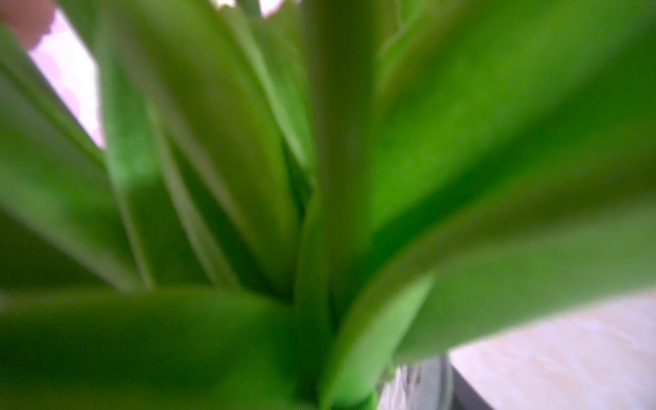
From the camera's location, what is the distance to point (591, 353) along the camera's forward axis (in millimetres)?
239

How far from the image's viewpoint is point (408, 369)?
11.3cm

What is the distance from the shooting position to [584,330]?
0.26 m

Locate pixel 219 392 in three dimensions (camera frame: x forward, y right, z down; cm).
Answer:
(6.5, -2.8, 5.0)

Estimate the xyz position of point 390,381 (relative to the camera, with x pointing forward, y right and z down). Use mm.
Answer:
(64, 20, 46)

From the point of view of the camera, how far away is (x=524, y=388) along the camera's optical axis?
22.3 cm

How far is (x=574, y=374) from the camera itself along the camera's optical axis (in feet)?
0.74

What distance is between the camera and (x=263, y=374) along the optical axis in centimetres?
7.1

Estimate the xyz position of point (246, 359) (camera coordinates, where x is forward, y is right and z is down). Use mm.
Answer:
(72, -23, 45)

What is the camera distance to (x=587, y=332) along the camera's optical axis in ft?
0.83

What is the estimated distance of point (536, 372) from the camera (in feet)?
0.76

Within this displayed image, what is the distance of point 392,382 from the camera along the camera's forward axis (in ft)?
0.21
